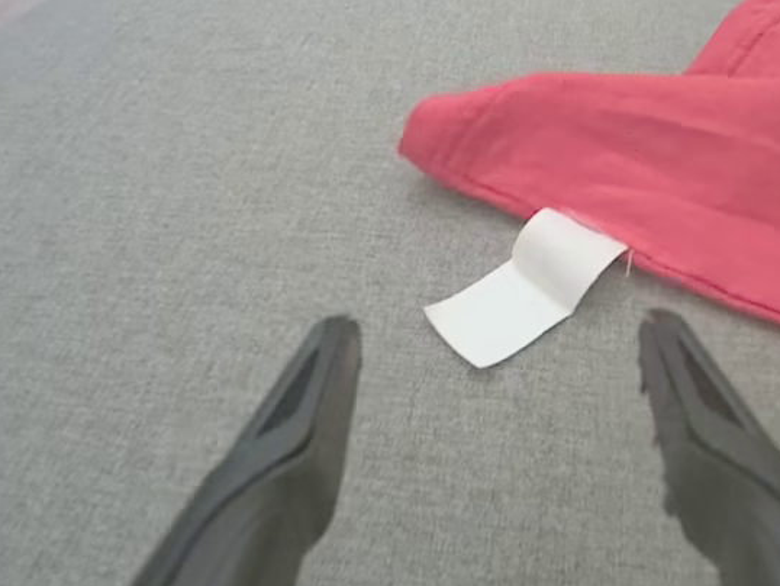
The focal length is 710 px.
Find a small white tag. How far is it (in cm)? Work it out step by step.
Location: (518, 302)
Edge pixels: (453, 348), (592, 231)
Size in the image = √((592 - 453)² + (348 - 231)²) = 182 px
Real size ≈ 5.3 cm
Distance from the camera = focal length × real size / size in the image = 710 × 5.3 / 182 = 20.7 cm
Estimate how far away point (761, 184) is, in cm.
21.9
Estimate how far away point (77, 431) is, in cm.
16.6
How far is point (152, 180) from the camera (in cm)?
23.0
